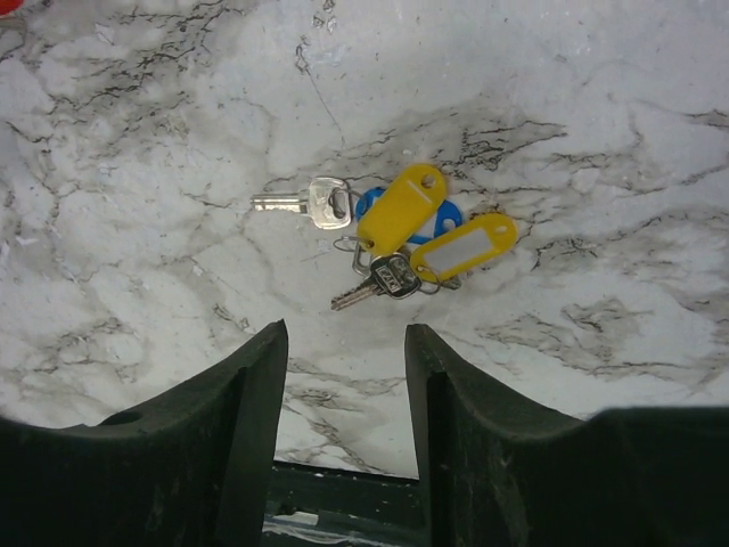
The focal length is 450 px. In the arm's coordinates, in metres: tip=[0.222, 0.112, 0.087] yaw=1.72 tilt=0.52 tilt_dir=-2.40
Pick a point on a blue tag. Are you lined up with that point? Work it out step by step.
Blue tag: at (447, 213)
Going straight down, the gripper lands at: (394, 254)
Gap right in the picture ≈ 0.022 m
Gap up in the picture ≈ 0.019 m
Picture right, in the arm's axes = (cos(yaw), sin(yaw)) = (cos(1.72), sin(1.72)) = (-0.149, 0.989)
Picture up, in the arm's axes = (-sin(yaw), cos(yaw)) = (-0.989, -0.149)
Move = gap right × picture right + gap up × picture up = 0.022 × (-0.149, 0.989) + 0.019 × (-0.989, -0.149) = (-0.022, 0.019) m
Target = tip + move = (0.222, 0.112) + (-0.022, 0.019) = (0.200, 0.131) m
Distance to move = √((-0.022)² + 0.019²) = 0.029 m
Lined up (within 0.02 m)? 0.029 ≥ 0.02, so no
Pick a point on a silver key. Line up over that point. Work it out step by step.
Silver key: at (317, 202)
Going straight down, the gripper lands at: (394, 254)
Gap right in the picture ≈ -0.040 m
Gap up in the picture ≈ 0.019 m
Picture right, in the arm's axes = (cos(yaw), sin(yaw)) = (cos(1.72), sin(1.72)) = (-0.149, 0.989)
Picture up, in the arm's axes = (-sin(yaw), cos(yaw)) = (-0.989, -0.149)
Move = gap right × picture right + gap up × picture up = -0.040 × (-0.149, 0.989) + 0.019 × (-0.989, -0.149) = (-0.013, -0.042) m
Target = tip + move = (0.222, 0.112) + (-0.013, -0.042) = (0.209, 0.070) m
Distance to move = √((-0.013)² + (-0.042)²) = 0.044 m
Lined up before moving (within 0.02 m)? 0.044 ≥ 0.02, so no
